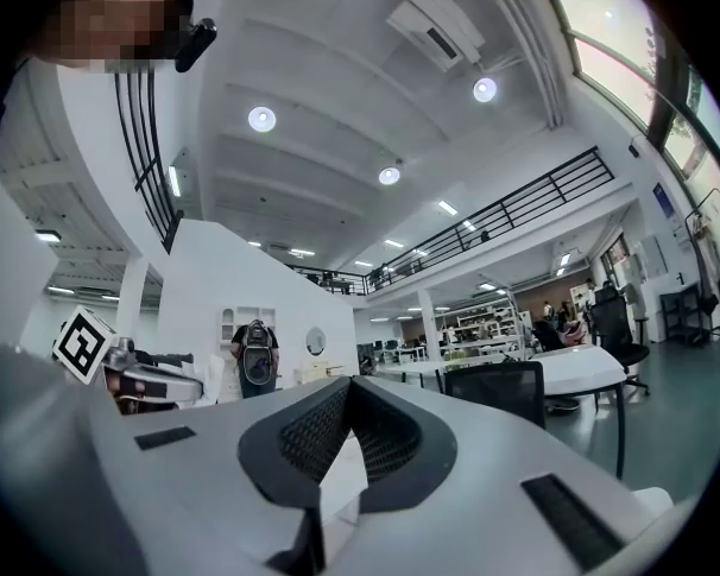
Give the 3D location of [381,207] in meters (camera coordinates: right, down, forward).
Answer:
(0.730, -2.639, 5.527)

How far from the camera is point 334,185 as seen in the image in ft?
16.23

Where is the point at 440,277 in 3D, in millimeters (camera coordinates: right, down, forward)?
(1962, -261, 4175)

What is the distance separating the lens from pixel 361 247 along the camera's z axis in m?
6.46

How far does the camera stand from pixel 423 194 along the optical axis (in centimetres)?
455.3

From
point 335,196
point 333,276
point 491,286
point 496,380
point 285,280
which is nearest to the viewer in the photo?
point 496,380

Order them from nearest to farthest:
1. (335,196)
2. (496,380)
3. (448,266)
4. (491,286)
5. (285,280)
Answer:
(496,380), (285,280), (448,266), (491,286), (335,196)

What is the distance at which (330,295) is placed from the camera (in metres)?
4.06

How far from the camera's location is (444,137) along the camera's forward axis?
11.897 feet

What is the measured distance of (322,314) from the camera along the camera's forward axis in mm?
3740

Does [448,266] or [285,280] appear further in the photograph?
[448,266]

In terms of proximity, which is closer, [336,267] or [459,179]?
[459,179]

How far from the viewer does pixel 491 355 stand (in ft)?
11.88

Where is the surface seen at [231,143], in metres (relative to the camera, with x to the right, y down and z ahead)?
(-3.202, -3.670, 3.113)

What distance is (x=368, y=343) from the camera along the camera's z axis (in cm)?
619.3

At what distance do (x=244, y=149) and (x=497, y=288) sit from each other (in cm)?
794.1

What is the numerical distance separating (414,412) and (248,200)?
6.47 metres

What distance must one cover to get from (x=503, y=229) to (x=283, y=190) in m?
5.89

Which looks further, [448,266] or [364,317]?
[364,317]

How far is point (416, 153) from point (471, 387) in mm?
5396

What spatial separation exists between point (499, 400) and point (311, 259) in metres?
7.16

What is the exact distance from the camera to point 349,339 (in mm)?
3950

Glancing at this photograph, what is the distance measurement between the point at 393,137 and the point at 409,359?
6.73 meters
